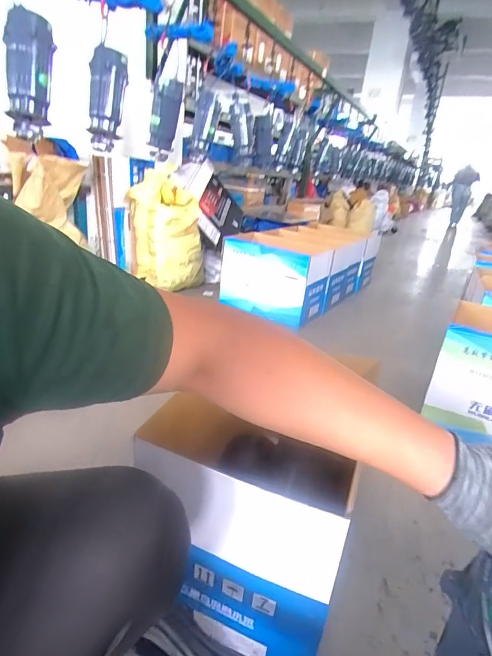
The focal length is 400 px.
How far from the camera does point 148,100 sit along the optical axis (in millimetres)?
2027

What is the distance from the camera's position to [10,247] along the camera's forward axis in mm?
239

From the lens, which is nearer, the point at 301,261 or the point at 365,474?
the point at 365,474

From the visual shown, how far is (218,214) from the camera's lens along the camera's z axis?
2828mm

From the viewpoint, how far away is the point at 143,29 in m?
2.027

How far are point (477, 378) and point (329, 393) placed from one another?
979 mm

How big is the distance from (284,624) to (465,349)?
2.897 ft

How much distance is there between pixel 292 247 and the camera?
2.205 metres

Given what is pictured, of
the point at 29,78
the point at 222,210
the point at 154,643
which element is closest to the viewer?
the point at 154,643

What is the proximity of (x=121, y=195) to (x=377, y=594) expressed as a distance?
2.101m

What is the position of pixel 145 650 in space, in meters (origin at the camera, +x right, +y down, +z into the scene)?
(-0.109, 0.349, 0.423)

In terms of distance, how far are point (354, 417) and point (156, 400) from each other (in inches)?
10.98

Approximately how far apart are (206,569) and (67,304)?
1.566ft

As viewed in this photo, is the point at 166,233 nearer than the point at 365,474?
No

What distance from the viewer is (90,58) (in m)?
1.597

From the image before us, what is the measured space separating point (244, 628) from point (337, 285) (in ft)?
6.492

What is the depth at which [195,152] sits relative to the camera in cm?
239.4

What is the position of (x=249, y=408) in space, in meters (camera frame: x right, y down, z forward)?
(0.004, 0.079, 0.386)

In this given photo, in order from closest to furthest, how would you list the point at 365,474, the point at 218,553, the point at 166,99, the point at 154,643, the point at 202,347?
1. the point at 202,347
2. the point at 154,643
3. the point at 218,553
4. the point at 365,474
5. the point at 166,99

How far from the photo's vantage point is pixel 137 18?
2.005 metres

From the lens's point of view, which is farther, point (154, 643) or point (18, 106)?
point (18, 106)

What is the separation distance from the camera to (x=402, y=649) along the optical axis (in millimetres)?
667

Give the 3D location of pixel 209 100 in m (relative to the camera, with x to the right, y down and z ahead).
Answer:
(-0.204, -1.266, 2.222)
